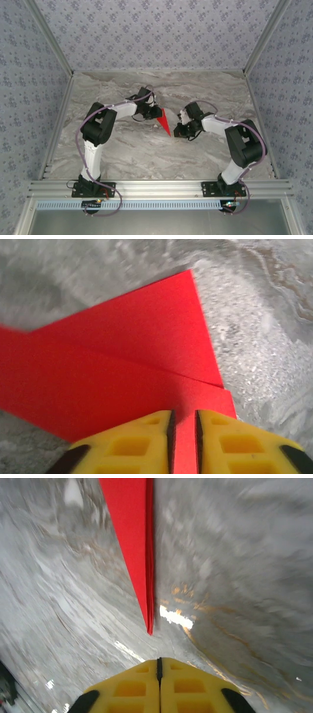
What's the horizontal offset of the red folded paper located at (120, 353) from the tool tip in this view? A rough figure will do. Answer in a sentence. Relative to the jaws, the side-to-side position of the red folded paper located at (120, 353) is 2 cm left.
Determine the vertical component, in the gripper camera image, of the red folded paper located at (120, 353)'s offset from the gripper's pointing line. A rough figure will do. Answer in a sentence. The up/down move of the end effector in its own frame that lines it up with the red folded paper located at (120, 353) is 3 cm up.
